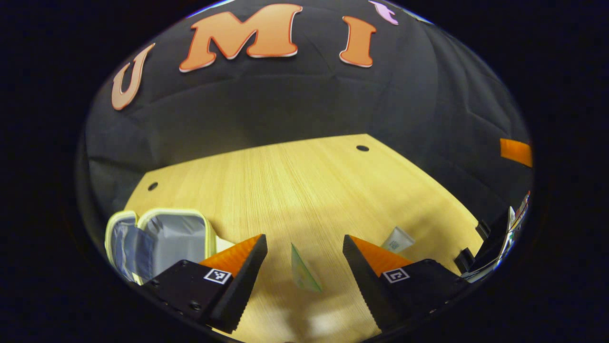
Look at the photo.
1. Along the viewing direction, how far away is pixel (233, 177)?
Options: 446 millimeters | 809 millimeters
446 millimeters
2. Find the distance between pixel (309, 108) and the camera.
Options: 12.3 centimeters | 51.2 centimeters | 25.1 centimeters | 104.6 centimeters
51.2 centimeters
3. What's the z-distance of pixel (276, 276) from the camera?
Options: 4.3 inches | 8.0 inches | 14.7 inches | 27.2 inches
8.0 inches
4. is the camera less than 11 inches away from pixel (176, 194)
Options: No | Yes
No
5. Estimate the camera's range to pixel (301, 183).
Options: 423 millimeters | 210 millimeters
423 millimeters
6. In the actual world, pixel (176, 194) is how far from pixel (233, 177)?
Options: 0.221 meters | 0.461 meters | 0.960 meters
0.221 meters
